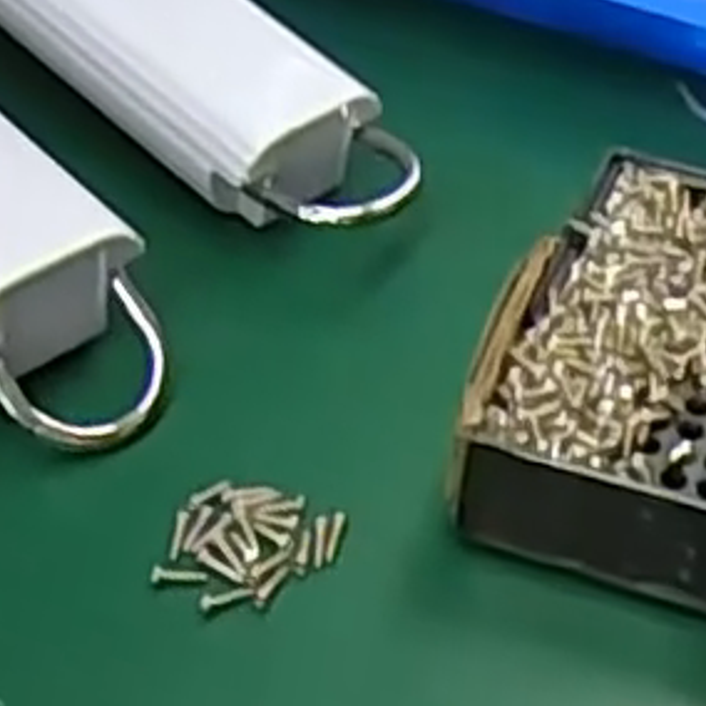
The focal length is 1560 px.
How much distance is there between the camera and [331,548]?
0.836 ft

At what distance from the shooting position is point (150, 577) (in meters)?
0.252

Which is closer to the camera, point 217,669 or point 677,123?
point 217,669

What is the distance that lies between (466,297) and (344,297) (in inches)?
0.96

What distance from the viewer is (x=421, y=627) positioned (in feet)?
0.805

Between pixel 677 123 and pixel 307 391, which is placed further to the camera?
pixel 677 123

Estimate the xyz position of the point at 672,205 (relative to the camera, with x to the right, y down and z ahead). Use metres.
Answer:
(0.060, -0.028, 0.293)

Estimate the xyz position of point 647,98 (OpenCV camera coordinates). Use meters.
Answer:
(0.069, -0.059, 0.362)

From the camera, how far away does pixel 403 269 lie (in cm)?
31.8

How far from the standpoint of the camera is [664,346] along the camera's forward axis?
26.8 centimetres

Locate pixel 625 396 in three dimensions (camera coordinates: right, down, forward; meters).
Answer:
(0.045, 0.007, 0.257)

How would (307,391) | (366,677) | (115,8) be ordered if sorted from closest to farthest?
(366,677), (307,391), (115,8)

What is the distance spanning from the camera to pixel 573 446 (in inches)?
9.69

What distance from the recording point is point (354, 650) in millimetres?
242

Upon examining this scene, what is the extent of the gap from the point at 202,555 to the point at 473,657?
0.154 ft

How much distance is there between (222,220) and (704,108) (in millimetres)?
117

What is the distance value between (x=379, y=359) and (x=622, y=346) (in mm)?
57

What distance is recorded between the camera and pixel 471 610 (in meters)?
0.248

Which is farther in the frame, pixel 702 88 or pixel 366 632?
pixel 702 88

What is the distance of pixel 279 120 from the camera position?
0.996 feet

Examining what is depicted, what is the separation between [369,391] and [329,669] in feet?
0.228

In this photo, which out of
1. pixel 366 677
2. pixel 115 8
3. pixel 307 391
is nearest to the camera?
pixel 366 677

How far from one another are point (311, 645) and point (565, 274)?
0.258ft
